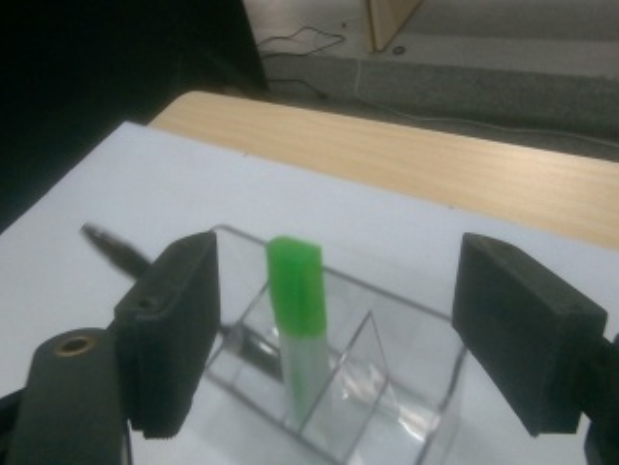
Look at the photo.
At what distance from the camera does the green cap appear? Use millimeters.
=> 166mm
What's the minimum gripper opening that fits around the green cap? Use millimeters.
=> 22mm
